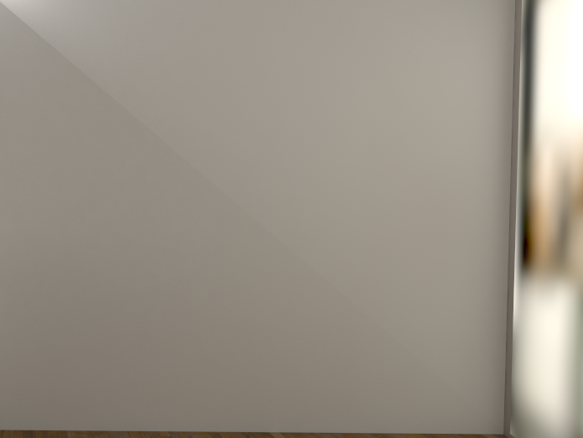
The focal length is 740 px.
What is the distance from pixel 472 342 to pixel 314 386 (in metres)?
0.98

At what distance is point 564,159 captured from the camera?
12.2ft

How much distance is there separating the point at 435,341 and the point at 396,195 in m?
0.90

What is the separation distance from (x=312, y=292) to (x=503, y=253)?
1.16 m

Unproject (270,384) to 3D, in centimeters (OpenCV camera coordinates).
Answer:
(-13, 98, 436)

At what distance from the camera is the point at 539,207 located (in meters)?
3.99

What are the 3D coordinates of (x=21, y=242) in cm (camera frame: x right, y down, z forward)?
(-158, 13, 426)

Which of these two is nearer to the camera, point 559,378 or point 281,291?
point 559,378

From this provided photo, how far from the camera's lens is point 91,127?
4302 mm

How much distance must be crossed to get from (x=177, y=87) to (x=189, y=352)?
5.09 ft

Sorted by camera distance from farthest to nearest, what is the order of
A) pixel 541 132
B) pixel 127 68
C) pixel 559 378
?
pixel 127 68
pixel 541 132
pixel 559 378

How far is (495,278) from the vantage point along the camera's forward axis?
447 centimetres

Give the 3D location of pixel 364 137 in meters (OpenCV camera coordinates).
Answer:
(0.43, -0.48, 4.42)

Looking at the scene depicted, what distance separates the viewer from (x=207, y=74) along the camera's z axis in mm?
4357

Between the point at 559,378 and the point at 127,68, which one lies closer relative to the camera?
the point at 559,378

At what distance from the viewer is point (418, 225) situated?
4437mm

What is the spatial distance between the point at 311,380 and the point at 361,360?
321mm

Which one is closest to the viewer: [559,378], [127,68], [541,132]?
[559,378]

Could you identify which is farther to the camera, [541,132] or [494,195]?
[494,195]

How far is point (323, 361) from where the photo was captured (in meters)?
4.38

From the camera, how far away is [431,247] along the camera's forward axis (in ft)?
14.6

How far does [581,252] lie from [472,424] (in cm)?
145

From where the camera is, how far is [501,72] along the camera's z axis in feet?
14.7
